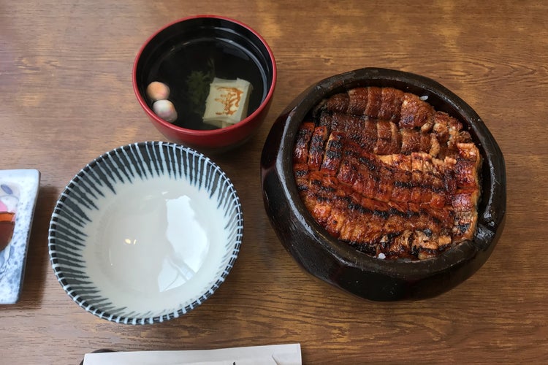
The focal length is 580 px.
(1) Tell me the distance from the viewpoint to the tofu cube.
1) 40.4 centimeters
2) 72.0 centimeters
3) 128.4 centimeters
Solution: 1)
(2) How far into the scene is the black lacquer bowl rim at 344,252, counting from the camera?
1) 15.0 centimeters
2) 32.0 centimeters
3) 68.3 centimeters
Solution: 2)
(3) How far away from the viewer does the white ceramic dish at 145,233 sit?
1) 21.0 centimeters
2) 39.0 centimeters
Solution: 2)
